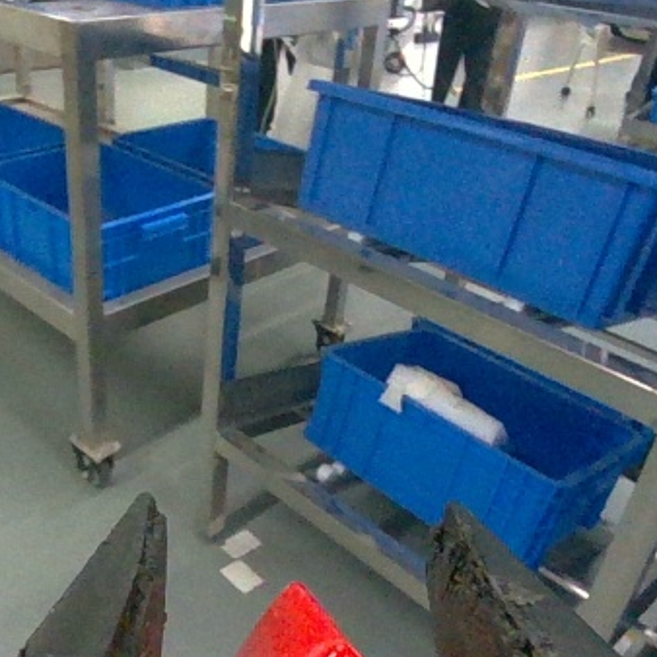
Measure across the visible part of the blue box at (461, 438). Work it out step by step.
Actual size ~ 47.5 cm
Edges: (323, 371), (602, 507)
Apparent size = sqrt((602 - 323)**2 + (507 - 371)**2) = 310 px
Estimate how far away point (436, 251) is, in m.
0.96
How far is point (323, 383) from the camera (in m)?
1.28
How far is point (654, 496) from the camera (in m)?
0.80
